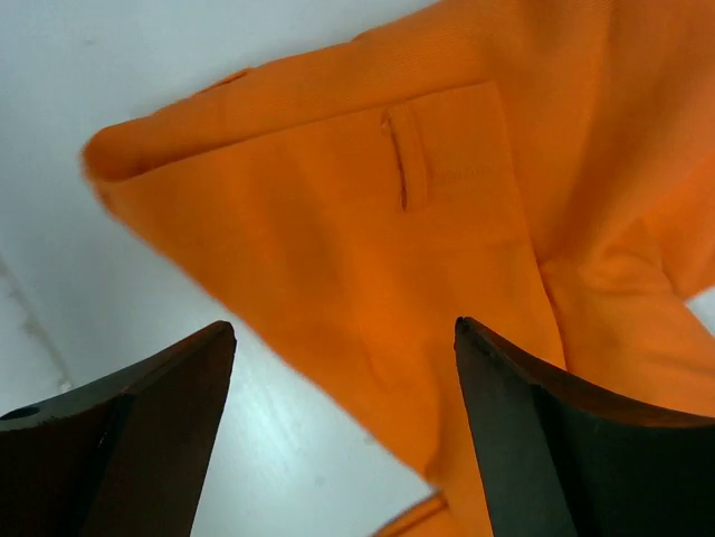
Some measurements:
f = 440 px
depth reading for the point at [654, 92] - 21.6cm.
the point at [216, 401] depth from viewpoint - 13.0cm.
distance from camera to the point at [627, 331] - 24.1cm.
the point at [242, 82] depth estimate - 23.3cm.
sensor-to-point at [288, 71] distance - 23.2cm.
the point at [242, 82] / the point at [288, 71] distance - 2.5cm.
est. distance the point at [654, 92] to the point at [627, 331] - 12.4cm.
